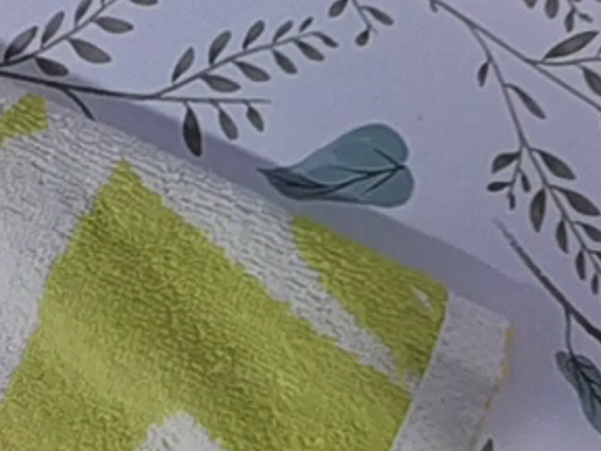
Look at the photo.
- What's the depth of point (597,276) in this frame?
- 15.3 centimetres.
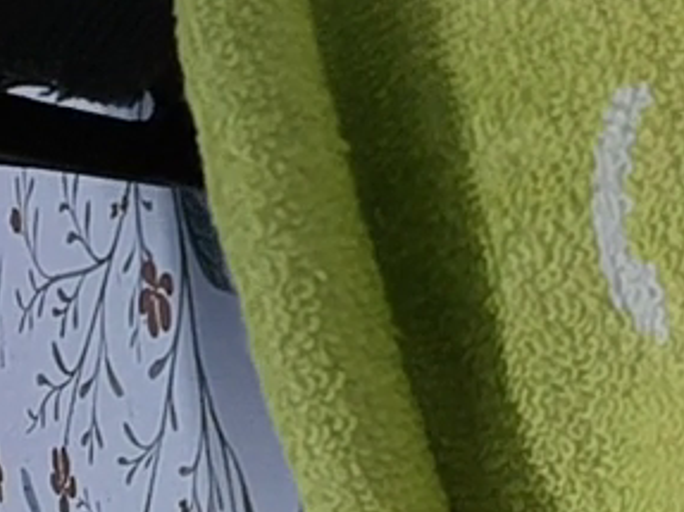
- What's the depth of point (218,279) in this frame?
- 14.5 centimetres.
